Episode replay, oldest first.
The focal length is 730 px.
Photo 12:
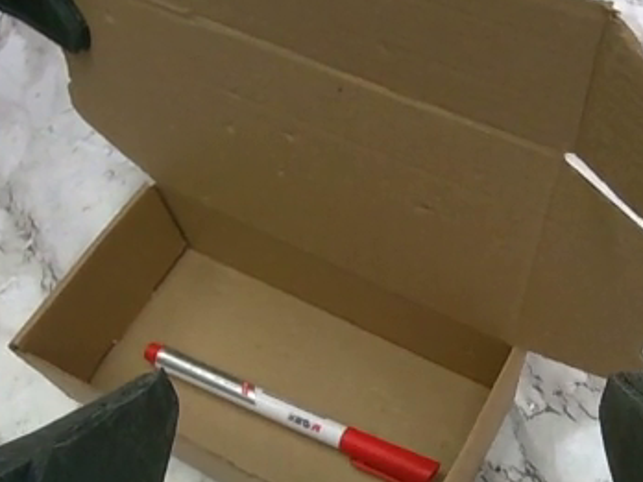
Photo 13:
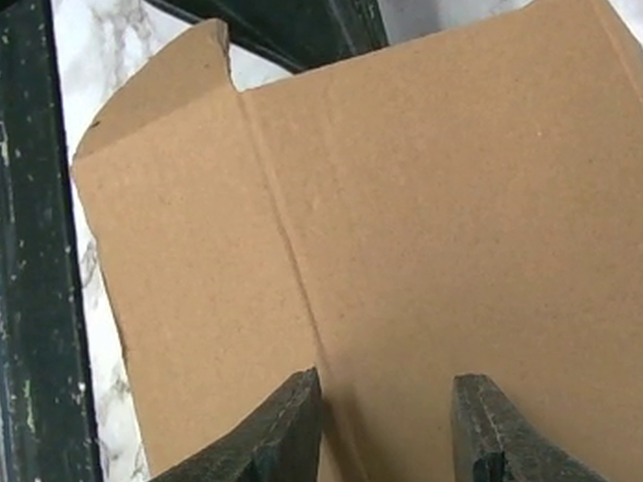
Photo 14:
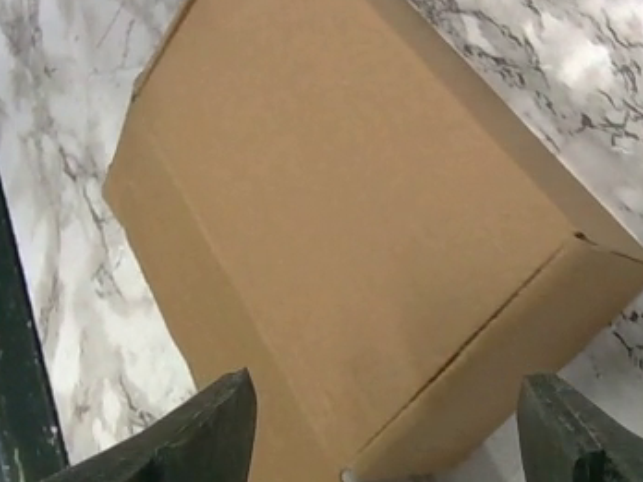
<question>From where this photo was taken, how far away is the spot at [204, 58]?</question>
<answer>Approximately 26.7 cm</answer>
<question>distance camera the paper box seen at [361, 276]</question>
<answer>Approximately 20.0 cm</answer>
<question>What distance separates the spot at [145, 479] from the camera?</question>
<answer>Approximately 9.2 cm</answer>
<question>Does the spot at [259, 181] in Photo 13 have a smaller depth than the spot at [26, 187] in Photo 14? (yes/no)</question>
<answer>Yes</answer>
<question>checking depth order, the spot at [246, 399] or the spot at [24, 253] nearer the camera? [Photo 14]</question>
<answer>The spot at [246, 399]</answer>
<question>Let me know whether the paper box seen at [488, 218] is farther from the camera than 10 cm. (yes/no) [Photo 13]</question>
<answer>Yes</answer>
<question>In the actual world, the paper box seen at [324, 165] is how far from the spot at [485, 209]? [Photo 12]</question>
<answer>Approximately 6.3 cm</answer>
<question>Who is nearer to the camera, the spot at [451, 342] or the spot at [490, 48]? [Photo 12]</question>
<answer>The spot at [490, 48]</answer>
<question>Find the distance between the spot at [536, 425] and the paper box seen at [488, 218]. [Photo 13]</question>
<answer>Approximately 4.7 cm</answer>
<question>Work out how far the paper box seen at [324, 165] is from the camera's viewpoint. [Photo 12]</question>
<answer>Approximately 26.2 cm</answer>
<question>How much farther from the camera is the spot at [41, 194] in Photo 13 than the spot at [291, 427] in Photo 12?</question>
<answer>8.9 cm</answer>
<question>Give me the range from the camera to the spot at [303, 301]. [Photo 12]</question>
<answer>Approximately 34.3 cm</answer>
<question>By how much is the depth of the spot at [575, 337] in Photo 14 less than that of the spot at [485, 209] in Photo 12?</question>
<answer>3.6 cm</answer>
